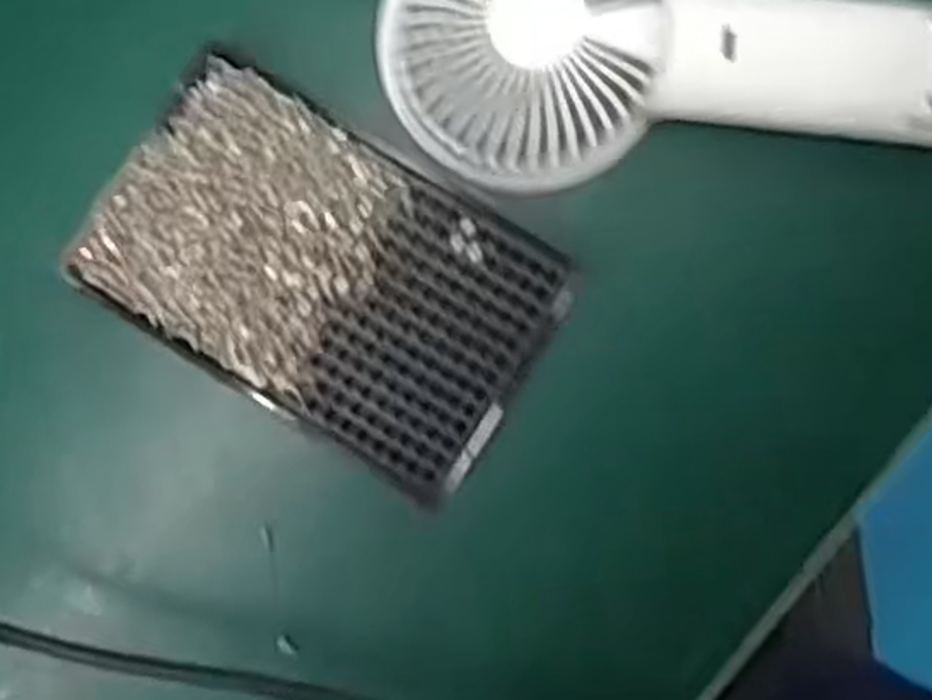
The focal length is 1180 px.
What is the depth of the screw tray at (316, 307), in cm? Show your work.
Edges: (129, 152), (519, 393)
Actual size ≈ 14.1 cm
Size in the image = √((519 − 129)² + (393 − 152)²) = 458 px
Depth = focal length × actual size ÷ size in the image = 1180 × 14.1 ÷ 458 = 36.3 cm
